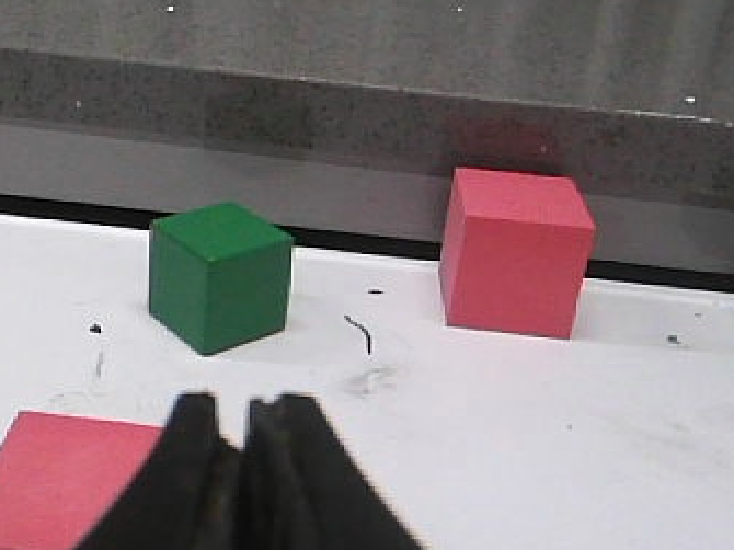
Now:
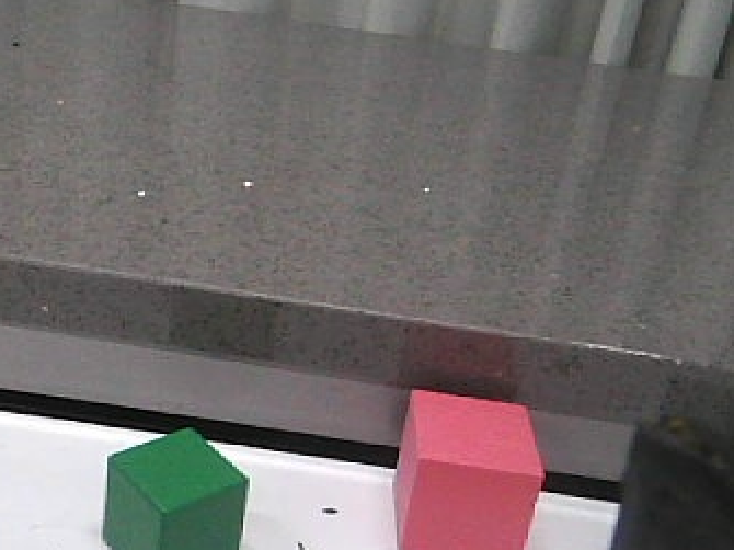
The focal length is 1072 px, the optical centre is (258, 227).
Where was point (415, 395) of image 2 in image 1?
[459, 172]
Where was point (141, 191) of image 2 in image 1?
[170, 7]
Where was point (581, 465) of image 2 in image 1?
[628, 252]
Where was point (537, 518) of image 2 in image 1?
[586, 290]
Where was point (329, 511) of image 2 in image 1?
[375, 292]
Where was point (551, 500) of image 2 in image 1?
[597, 284]
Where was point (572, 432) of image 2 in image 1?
[619, 217]
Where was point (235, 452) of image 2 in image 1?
hidden
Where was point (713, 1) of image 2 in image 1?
out of view
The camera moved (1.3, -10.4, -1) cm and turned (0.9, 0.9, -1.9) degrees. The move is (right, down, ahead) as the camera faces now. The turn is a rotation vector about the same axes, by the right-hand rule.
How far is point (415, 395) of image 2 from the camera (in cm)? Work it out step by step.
In image 1: (459, 172)
Lens distortion: small
Without the rotation = (459, 172) rotated by (-0.9, -0.9, 1.9) degrees = (443, 195)
Parallax in y = 195 − 395 = -200 px
Pixels from centre = 195 − 227 = -32 px
Depth = (focal length × move down − pixels from centre × move ahead) ÷ parallax = (1072 × (-10.4) − (-32) × (-1)) ÷ (-200) = (-11148.8 − 32) ÷ (-200) = -11180.8 ÷ (-200) = 55.9 cm
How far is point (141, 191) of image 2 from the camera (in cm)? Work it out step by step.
In image 1: (170, 7)
Lens distortion: small
Without the rotation = (170, 7) rotated by (-0.9, -0.9, 1.9) degrees = (160, 21)
Parallax in y = 21 − 191 = -170 px
Pixels from centre = 21 − 227 = -206 px
Depth = (focal length × move down − pixels from centre × move ahead) ÷ parallax = (1072 × (-10.4) − (-206) × (-1)) ÷ (-170) = (-11148.8 − 206) ÷ (-170) = -11354.8 ÷ (-170) = 66.8 cm
